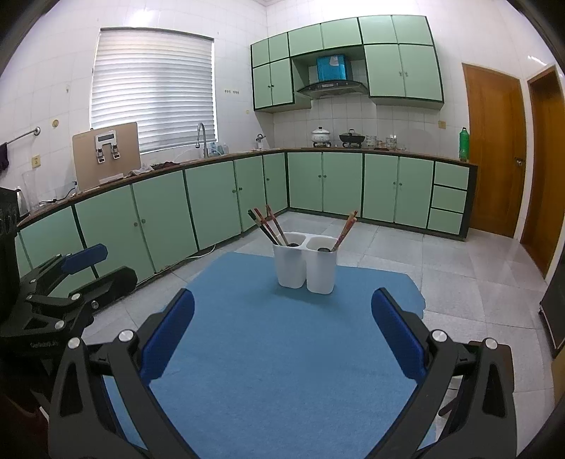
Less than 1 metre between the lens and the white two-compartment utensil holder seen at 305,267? yes
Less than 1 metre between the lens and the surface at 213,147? no
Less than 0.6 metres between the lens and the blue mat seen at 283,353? yes
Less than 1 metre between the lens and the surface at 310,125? no
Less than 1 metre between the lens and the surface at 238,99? no
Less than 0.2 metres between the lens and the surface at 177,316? yes
